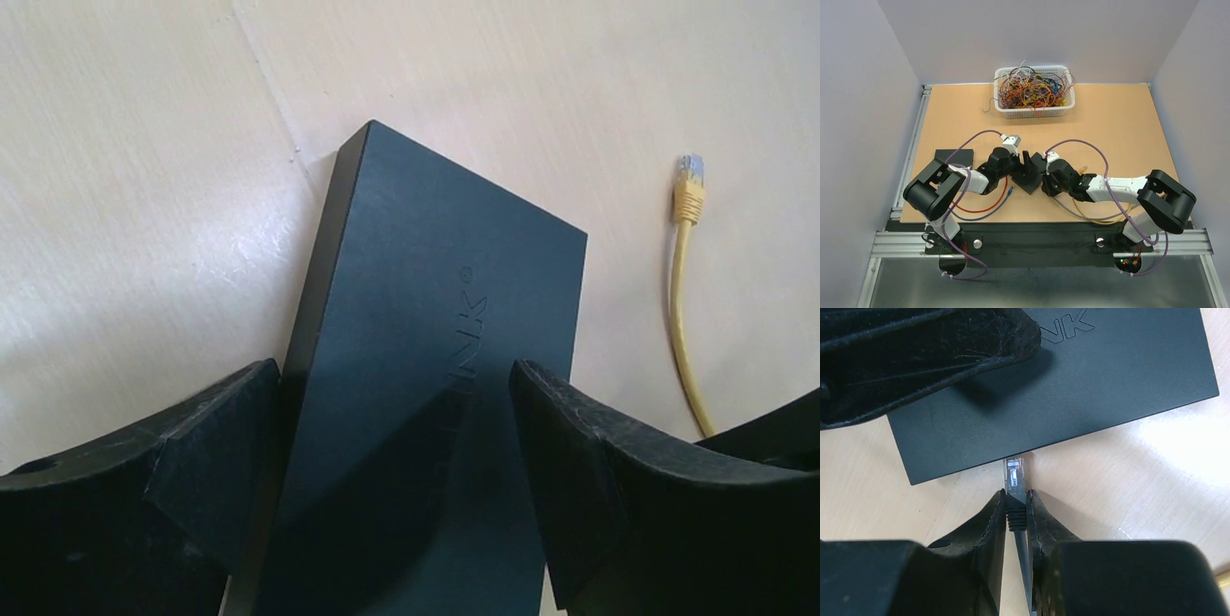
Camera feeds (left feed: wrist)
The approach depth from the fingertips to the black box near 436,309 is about 0.014 m.
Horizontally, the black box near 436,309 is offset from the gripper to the right.
